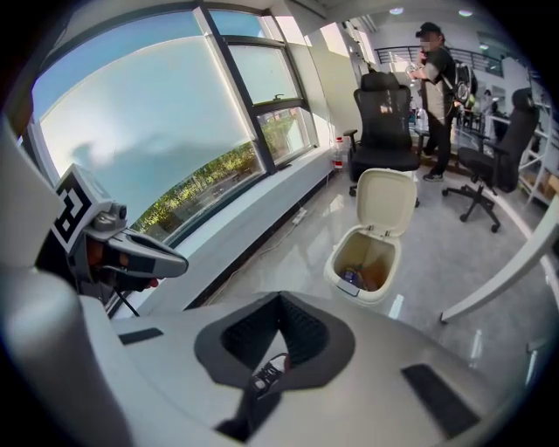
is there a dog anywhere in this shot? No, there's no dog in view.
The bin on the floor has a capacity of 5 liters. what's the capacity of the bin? The bin's capacity is 5 liters.
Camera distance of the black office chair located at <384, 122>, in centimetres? about 78.1 centimeters
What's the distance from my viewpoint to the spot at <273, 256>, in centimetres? about 101.8 centimeters
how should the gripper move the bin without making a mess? Close the lid first, then hold the body by its sides and keep it upright so nothing spills out.
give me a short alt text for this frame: Fisheye view of a bright office with an open bin on the floor, office chairs and a person in a cap by the windows.
